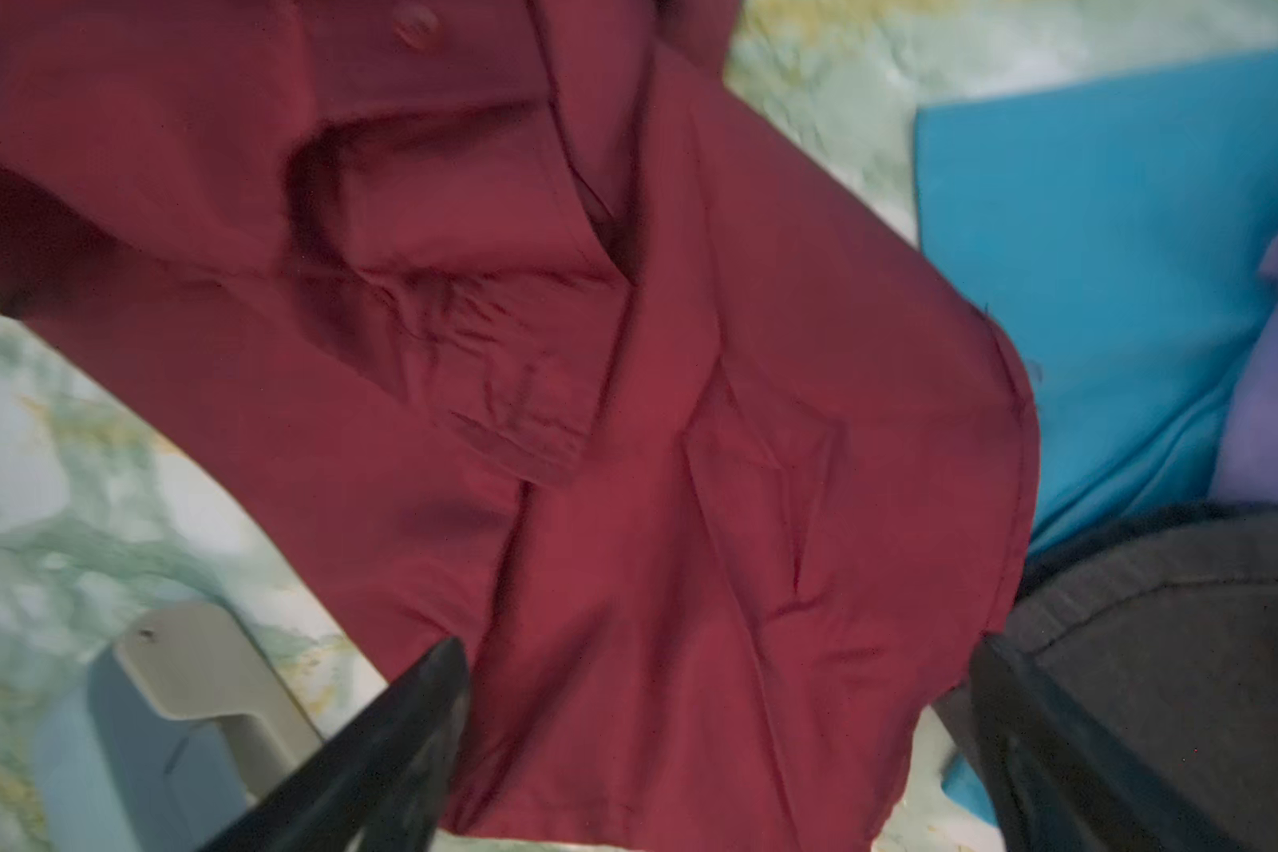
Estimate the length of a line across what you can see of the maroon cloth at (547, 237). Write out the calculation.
Actual size ≈ 22.4 cm
Opposite edges: (240, 503), (724, 85)
Size in the image = √((724 − 240)² + (503 − 85)²) = 640 px
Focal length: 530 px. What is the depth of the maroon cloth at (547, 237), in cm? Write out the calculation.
Distance = focal length × actual size ÷ size in the image = 530 × 22.4 ÷ 640 = 18.6 cm
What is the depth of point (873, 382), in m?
0.16
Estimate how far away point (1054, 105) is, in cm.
16.6
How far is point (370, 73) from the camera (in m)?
0.14
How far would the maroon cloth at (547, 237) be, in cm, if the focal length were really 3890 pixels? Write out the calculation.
Distance = focal length × actual size ÷ size in the image = 3890 × 22.4 ÷ 640 = 136.2 cm
